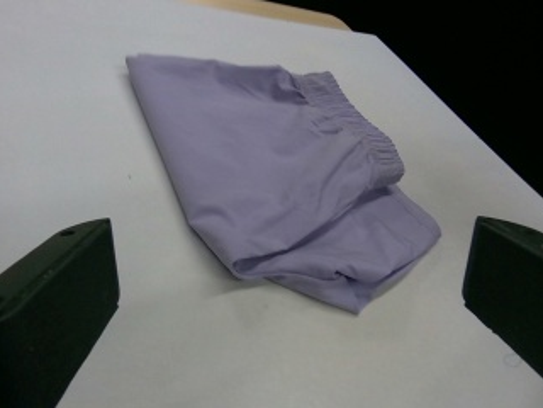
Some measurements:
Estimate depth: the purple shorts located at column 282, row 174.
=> About 27.9 centimetres.
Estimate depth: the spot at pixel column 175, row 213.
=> About 23.5 centimetres.
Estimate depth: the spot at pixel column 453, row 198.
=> About 39.6 centimetres.
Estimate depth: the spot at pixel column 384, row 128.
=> About 43.2 centimetres.
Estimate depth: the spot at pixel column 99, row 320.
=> About 7.6 centimetres.
